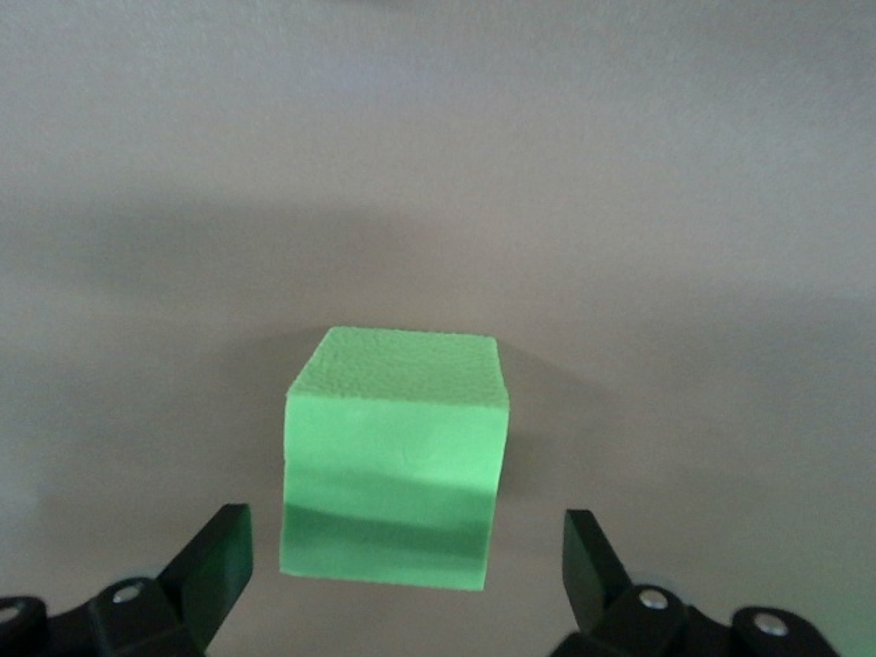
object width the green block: 5.5 cm
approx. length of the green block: 7.8 cm
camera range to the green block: 13.4 cm
